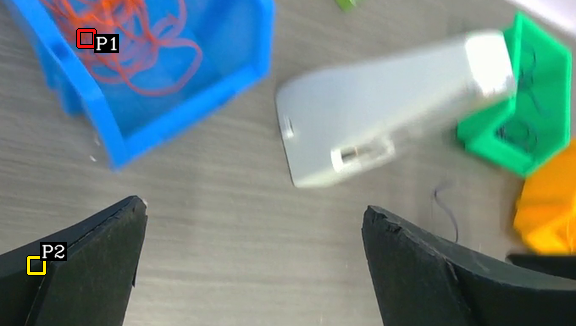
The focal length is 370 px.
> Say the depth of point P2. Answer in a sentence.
Relative to the camera, point P2 sits at a depth of 7.5 centimeters.
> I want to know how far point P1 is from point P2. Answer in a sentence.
The distance from point P1 to point P2 is 28.0 centimeters.
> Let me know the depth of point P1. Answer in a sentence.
Point P1 lies at roughly 29.6 centimeters from the camera.
